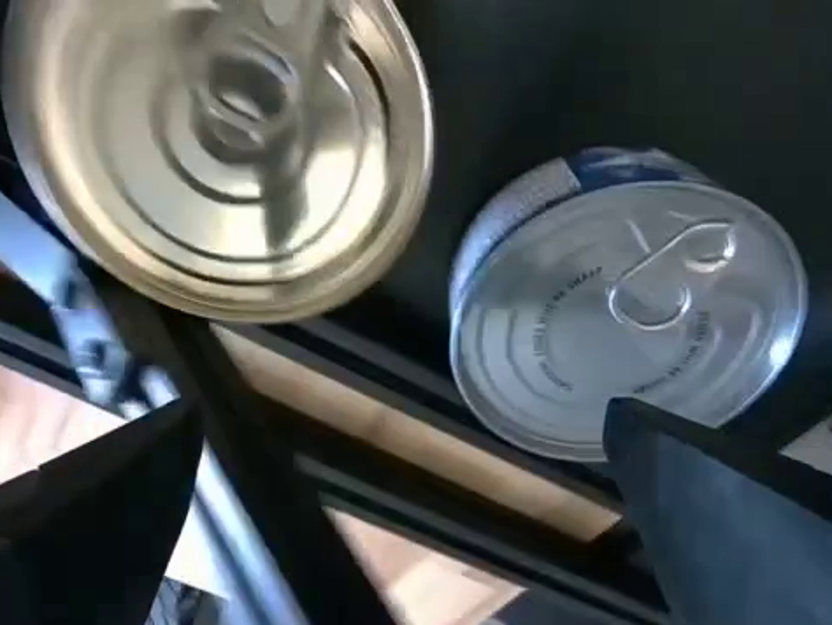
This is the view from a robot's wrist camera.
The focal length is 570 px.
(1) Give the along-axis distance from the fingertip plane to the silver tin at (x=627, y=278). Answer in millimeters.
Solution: 40 millimeters
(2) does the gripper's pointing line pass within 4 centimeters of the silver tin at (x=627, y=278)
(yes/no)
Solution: no
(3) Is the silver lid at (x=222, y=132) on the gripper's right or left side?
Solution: left
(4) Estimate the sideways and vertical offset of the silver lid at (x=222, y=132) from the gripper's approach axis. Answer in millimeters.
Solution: 37 millimeters left, 52 millimeters up
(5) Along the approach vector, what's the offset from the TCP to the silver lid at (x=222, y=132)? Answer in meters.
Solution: 0.024 meters
